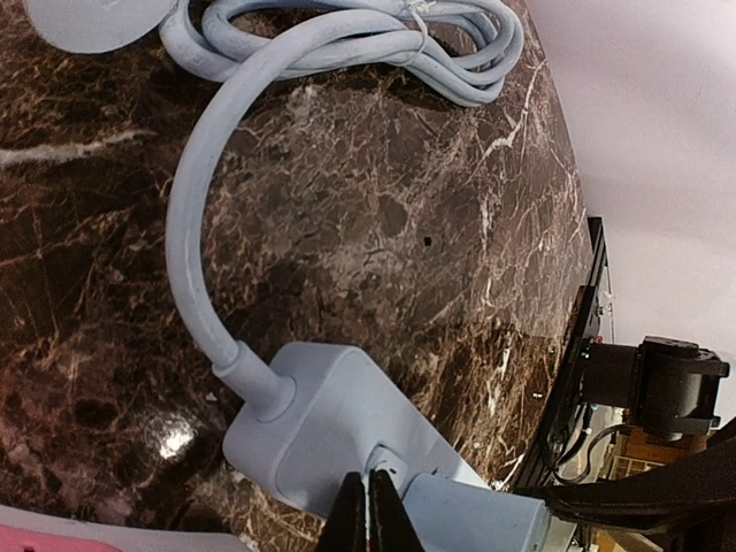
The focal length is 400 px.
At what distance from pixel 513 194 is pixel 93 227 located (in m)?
0.225

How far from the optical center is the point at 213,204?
0.321 ft

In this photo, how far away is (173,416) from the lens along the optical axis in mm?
91

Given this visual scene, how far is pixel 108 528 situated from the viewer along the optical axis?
71 mm

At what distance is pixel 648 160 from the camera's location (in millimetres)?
368

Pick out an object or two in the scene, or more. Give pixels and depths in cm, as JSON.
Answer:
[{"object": "plug", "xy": [477, 521], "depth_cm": 9.4}, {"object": "tied coil", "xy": [380, 35], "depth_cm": 10.3}]

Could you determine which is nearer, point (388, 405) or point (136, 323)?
point (136, 323)

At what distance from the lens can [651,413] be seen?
0.264 m

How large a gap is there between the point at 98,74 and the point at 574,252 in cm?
38.8

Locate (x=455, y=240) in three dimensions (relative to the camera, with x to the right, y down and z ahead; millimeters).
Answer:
(46, -17, 182)

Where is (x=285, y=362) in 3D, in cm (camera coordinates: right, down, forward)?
(-1.9, 2.2, 10.0)

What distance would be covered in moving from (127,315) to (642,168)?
1.693 ft

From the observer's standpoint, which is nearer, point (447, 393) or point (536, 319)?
point (447, 393)

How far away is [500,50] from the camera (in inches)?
6.64

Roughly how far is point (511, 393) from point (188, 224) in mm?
234

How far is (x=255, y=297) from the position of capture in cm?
10.8

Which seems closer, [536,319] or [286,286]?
[286,286]

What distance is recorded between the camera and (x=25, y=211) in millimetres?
64
